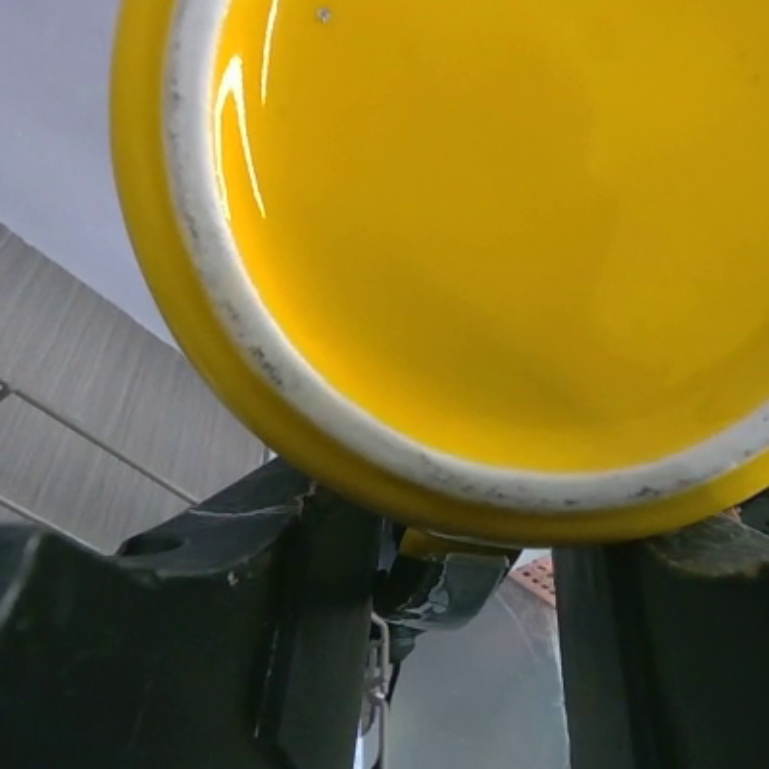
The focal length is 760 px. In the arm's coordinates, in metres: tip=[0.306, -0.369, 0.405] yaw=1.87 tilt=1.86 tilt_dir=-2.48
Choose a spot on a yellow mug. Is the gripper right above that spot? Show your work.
Yellow mug: at (546, 175)
Where the gripper would land: left of the image
Offset right in the image ≈ -0.039 m (as if seen from straight overhead; perspective puts the point's pixel right of the landing spot)
Offset up in the image ≈ -0.054 m
Image right, in the arm's axes = (cos(yaw), sin(yaw)) = (cos(1.87), sin(1.87)) = (-0.295, 0.956)
Image up, in the arm's axes = (-sin(yaw), cos(yaw)) = (-0.956, -0.295)
Move = offset right × image right + offset up × image up = -0.039 × (-0.295, 0.956) + (-0.054) × (-0.956, -0.295) = (0.063, -0.021) m
Goal = tip + move = (0.306, -0.369) + (0.063, -0.021) = (0.369, -0.390) m
Length of the move = √(0.063² + (-0.021)²) = 0.066 m
Lined up (within 0.02 m)? 0.066 ≥ 0.02, so no
